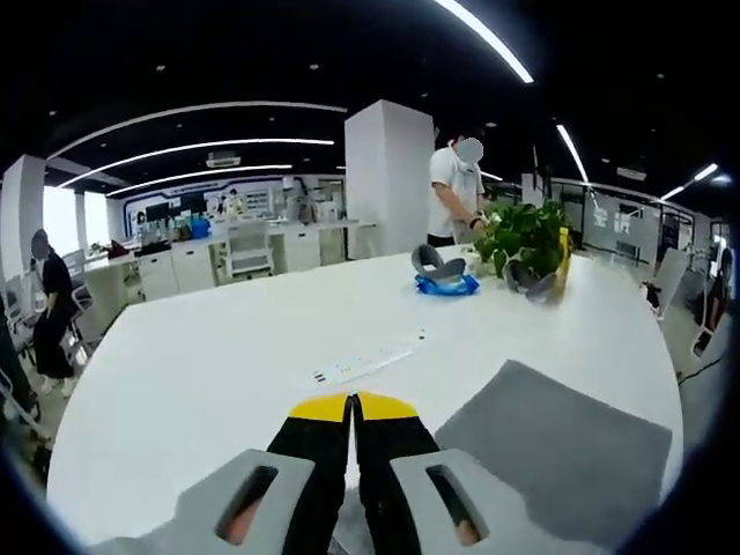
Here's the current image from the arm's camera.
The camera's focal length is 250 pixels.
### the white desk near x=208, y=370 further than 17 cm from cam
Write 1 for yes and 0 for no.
1

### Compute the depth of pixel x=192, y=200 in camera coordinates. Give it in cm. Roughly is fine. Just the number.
449

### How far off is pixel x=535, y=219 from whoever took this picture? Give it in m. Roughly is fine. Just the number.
0.58

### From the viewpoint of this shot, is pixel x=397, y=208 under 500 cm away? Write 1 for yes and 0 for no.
1

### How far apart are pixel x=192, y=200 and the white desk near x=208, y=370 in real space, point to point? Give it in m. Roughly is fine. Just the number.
5.91

